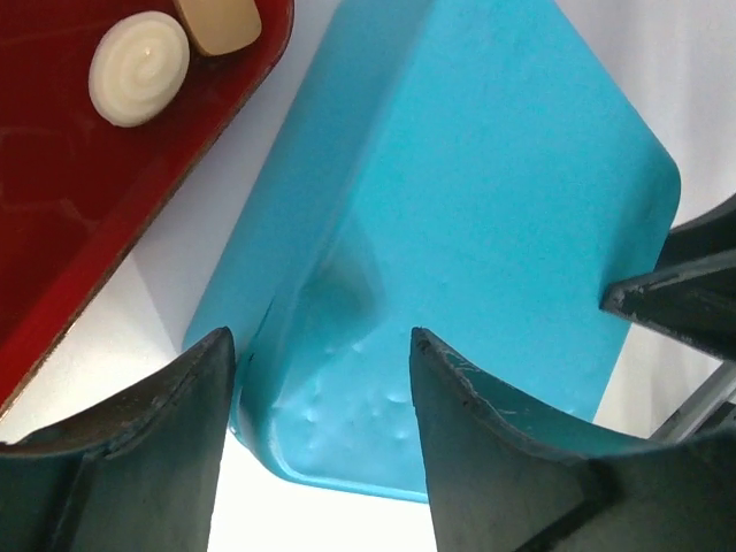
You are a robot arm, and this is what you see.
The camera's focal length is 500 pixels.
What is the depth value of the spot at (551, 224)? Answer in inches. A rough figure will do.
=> It's 8 in away.
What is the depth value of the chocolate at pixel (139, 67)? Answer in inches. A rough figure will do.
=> It's 6 in away.
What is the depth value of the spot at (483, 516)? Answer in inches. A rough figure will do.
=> It's 3 in away.
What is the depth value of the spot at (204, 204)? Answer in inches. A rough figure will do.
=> It's 7 in away.
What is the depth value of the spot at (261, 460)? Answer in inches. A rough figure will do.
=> It's 6 in away.
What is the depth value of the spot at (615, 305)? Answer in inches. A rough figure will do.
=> It's 9 in away.
